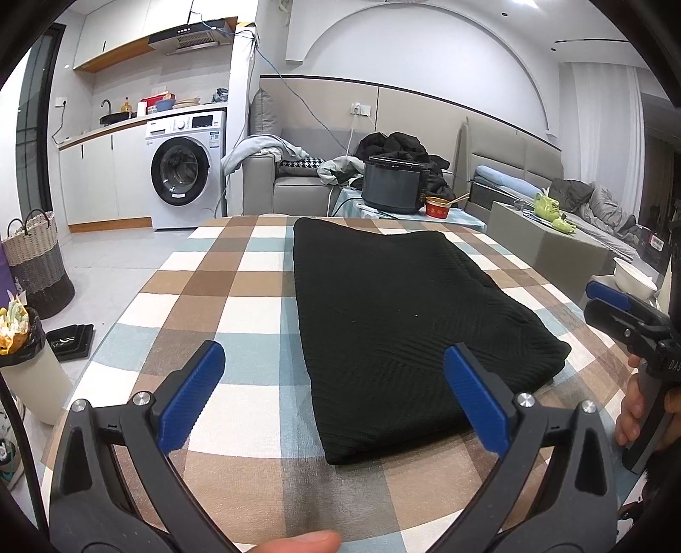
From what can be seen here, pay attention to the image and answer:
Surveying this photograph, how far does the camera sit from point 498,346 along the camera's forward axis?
0.777 feet

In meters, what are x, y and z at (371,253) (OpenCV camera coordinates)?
(0.061, -0.022, 0.415)

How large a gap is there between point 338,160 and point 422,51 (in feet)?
7.00

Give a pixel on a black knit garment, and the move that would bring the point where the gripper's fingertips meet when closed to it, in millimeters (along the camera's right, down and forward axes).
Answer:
(396, 323), offset (67, 26, 142)

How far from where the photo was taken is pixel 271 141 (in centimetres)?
156.6

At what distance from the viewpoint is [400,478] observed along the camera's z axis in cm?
13.5

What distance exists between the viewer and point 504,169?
9.173 ft

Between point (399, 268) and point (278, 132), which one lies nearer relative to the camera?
point (399, 268)

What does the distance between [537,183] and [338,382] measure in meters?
4.22

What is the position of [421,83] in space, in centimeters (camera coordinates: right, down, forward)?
(101.5, -212.9, 235.4)

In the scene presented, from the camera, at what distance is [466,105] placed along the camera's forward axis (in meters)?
2.51

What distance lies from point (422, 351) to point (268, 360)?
0.15m

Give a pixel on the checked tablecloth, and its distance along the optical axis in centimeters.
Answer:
(221, 297), 31.2 centimeters

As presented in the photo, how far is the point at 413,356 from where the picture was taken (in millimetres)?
229

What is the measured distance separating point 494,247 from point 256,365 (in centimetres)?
60.9

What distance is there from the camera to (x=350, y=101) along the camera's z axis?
7.792 feet

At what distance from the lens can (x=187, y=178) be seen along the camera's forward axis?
1753mm

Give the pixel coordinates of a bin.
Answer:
[25,374]

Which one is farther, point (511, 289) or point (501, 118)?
point (501, 118)

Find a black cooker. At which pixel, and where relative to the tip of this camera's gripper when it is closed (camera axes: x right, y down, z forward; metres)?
[393, 183], offset (0.257, -0.394, 0.929)

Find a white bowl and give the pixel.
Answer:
[636, 276]

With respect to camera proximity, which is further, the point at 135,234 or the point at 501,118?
the point at 501,118

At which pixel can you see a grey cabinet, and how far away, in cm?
(549,246), 64.6 cm
